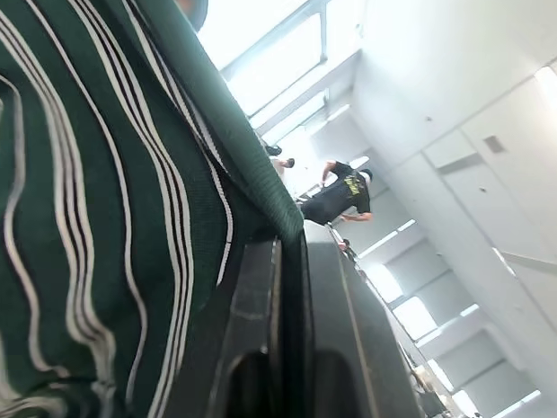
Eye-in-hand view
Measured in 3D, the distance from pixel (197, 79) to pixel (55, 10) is 6.8 cm.
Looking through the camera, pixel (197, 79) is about 9.2 cm away.
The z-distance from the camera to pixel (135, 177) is 10.7 cm.
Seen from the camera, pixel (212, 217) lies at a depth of 9.9 cm.
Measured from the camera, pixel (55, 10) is 10.6 cm away.
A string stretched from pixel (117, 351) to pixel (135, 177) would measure 7.2 cm.
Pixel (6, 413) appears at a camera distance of 10.5 cm.
